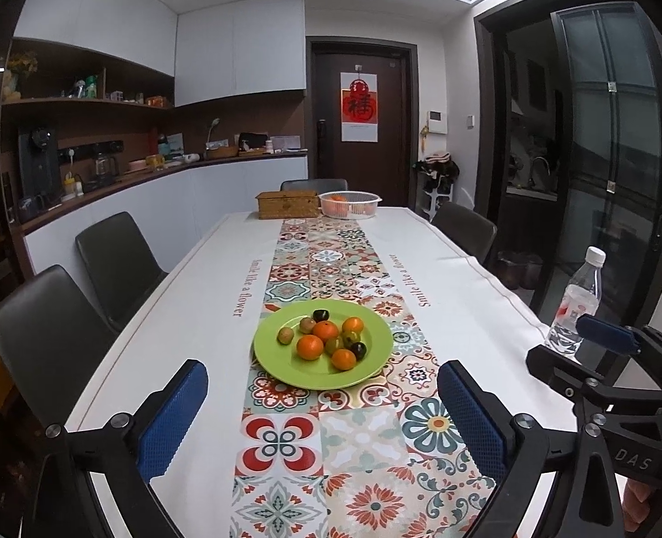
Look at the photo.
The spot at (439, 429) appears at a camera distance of 29.0cm.
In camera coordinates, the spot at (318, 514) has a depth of 19.9cm.
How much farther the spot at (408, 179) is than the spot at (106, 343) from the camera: 178.3cm.
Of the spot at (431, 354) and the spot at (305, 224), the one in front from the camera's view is the spot at (431, 354).
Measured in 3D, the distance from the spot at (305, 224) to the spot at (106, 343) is 84.4cm.
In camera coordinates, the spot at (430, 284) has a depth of 63.6cm.
